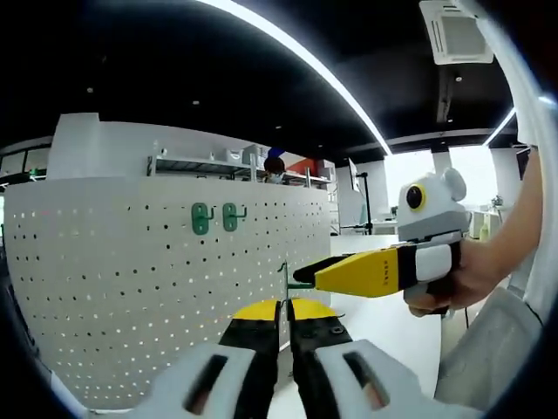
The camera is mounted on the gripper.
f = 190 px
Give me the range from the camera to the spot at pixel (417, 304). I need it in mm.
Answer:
123 millimeters
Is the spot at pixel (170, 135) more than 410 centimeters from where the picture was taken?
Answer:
No
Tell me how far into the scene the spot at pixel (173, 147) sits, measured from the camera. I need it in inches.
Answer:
90.7 inches
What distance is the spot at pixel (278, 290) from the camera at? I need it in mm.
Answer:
351 millimeters
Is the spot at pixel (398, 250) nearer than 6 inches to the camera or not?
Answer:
Yes
